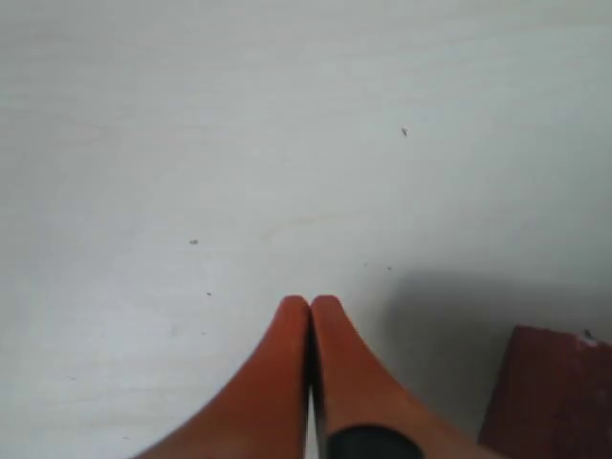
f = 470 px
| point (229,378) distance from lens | 6.6 inches |
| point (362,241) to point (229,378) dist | 2.7 inches |
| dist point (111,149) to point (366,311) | 4.7 inches |
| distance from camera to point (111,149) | 7.6 inches |
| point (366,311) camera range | 6.5 inches |
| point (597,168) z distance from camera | 6.4 inches |
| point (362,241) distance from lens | 6.6 inches |
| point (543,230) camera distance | 6.3 inches |
